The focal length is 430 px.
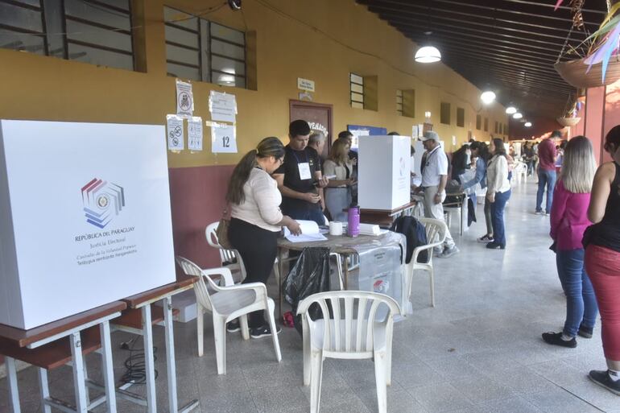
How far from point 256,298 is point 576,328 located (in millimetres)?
2161

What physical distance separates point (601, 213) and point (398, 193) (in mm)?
1972

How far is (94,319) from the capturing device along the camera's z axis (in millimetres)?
1614

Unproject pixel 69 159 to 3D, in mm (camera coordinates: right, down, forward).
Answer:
(-850, -168, 1529)

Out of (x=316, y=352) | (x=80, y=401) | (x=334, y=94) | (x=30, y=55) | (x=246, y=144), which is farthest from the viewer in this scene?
(x=334, y=94)

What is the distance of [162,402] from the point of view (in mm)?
2363

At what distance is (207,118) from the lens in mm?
4242

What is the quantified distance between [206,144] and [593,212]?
3.27 m

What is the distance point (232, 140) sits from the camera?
459cm

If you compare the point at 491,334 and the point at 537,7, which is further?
the point at 537,7

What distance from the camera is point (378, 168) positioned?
3.96 m

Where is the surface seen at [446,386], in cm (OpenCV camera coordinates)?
(78, 103, 248)

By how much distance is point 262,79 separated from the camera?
194 inches

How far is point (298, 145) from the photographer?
379cm

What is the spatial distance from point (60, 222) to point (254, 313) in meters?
1.88

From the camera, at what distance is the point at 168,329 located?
204 cm

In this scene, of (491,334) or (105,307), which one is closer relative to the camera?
(105,307)

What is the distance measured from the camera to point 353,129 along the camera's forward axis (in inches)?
272

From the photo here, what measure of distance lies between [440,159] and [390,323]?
321 centimetres

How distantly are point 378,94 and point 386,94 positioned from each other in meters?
0.52

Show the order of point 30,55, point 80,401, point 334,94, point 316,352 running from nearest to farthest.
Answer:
point 80,401 < point 316,352 < point 30,55 < point 334,94

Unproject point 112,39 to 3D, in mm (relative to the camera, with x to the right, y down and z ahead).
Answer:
(-1603, -1352, 3508)

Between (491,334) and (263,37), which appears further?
(263,37)
